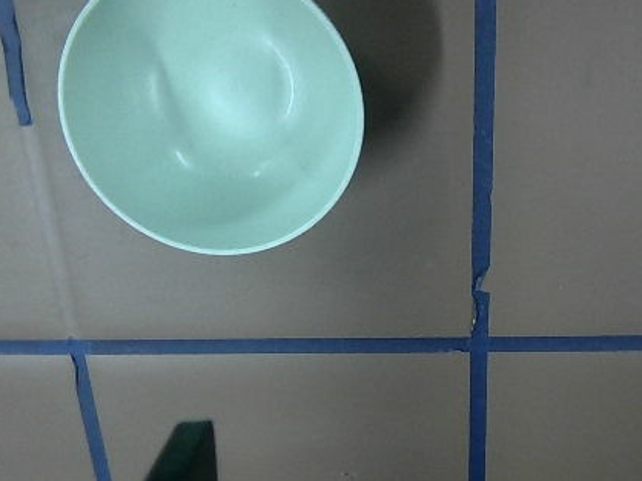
Question: From the tips of the fingers, how far is it to the green bowl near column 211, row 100?
Answer: 243 mm

